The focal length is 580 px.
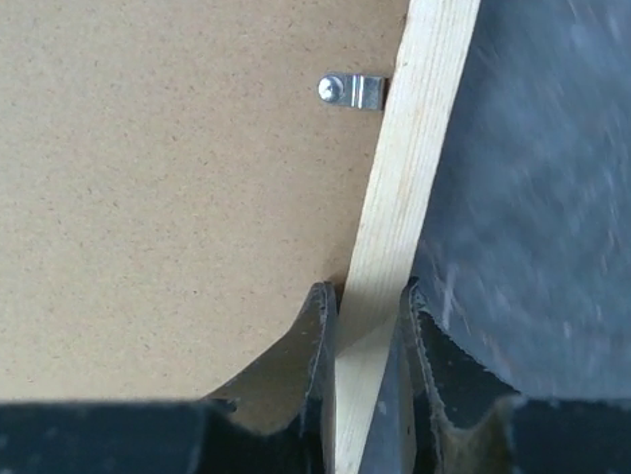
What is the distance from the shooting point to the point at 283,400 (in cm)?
7.7

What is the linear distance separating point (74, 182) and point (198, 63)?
48mm

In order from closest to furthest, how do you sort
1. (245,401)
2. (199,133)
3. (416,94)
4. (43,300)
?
(245,401) → (416,94) → (199,133) → (43,300)

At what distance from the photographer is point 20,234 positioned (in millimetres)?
171

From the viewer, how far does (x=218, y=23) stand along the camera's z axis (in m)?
0.15

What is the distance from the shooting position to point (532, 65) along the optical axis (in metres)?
0.14

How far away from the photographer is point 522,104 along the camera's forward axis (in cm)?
14.8

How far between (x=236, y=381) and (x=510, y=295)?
103mm

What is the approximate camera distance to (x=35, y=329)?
0.18 metres

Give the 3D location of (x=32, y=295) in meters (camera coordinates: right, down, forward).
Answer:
(-0.081, 0.017, 0.178)

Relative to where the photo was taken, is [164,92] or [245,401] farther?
[164,92]

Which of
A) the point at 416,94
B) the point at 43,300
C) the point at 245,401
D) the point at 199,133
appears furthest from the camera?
the point at 43,300

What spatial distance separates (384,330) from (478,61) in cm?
7.4

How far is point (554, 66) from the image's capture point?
14.4cm

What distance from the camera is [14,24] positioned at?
0.500 feet

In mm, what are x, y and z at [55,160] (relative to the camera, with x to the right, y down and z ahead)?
(-69, -20, 163)

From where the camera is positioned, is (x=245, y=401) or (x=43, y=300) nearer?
(x=245, y=401)

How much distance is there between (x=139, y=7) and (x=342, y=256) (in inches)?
3.23

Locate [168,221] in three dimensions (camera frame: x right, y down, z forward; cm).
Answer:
(-4.0, -0.4, 16.6)

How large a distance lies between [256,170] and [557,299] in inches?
3.67

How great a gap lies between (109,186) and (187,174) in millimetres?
22

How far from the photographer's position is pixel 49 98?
15.7cm
